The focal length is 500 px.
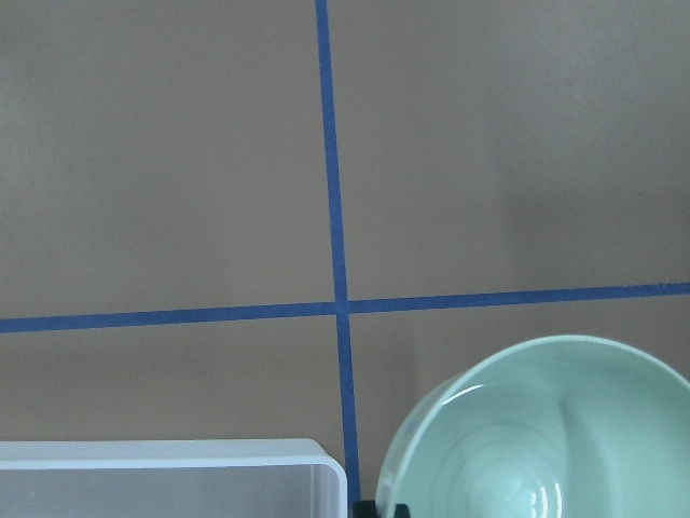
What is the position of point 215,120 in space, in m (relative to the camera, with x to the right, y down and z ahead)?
(-0.104, -0.113, 0.402)

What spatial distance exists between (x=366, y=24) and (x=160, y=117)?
0.187 m

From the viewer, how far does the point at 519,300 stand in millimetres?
402

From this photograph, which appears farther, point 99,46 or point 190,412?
point 99,46

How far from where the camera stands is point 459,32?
1.410ft

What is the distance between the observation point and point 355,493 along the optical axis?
14.56 inches

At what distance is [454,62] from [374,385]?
0.277 m

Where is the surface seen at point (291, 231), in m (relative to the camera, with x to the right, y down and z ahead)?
(-0.042, -0.024, 0.394)

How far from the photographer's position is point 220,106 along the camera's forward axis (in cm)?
40.4

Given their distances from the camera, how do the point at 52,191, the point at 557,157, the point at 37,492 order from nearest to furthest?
the point at 37,492 < the point at 52,191 < the point at 557,157

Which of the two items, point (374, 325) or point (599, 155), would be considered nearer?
point (374, 325)

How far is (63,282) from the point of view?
1.228 ft

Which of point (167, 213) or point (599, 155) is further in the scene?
point (599, 155)

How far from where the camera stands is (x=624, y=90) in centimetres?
43.6

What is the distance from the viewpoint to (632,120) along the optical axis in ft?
1.418

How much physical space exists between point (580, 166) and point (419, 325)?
19.3cm

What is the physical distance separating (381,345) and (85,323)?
0.222 m

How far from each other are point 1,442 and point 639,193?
532mm

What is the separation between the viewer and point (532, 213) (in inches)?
16.26

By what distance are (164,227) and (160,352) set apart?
9.5cm

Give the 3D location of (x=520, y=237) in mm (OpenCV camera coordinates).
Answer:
(142, -20, 409)

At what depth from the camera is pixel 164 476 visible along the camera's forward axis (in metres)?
0.361

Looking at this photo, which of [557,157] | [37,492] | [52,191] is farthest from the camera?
[557,157]
